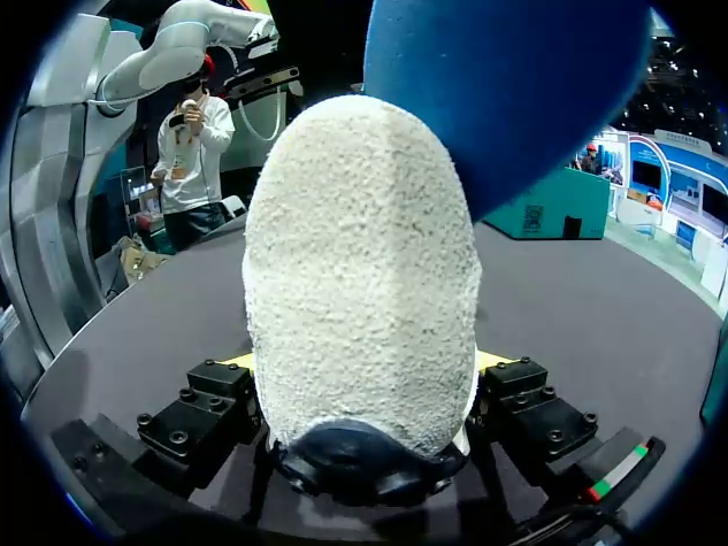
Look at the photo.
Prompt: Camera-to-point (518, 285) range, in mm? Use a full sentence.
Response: Point (518, 285) lies at roughly 222 millimetres from the camera.

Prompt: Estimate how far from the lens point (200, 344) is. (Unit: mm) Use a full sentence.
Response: The range from the camera to point (200, 344) is 160 millimetres.

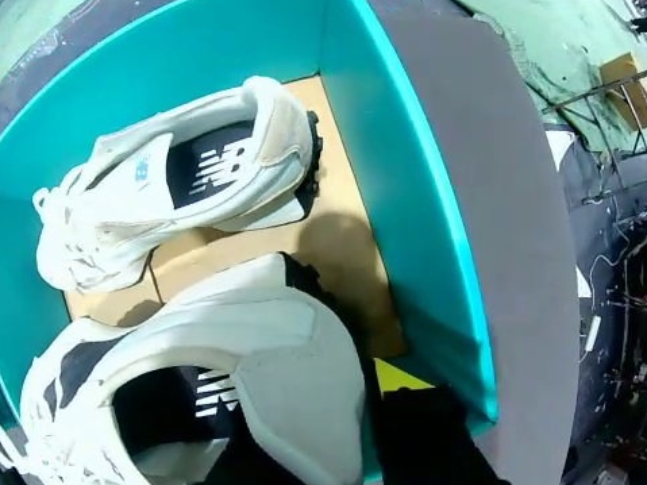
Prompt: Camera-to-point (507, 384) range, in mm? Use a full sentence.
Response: Point (507, 384) lies at roughly 270 millimetres from the camera.

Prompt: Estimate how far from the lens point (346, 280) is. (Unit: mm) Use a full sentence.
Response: The range from the camera to point (346, 280) is 250 millimetres.

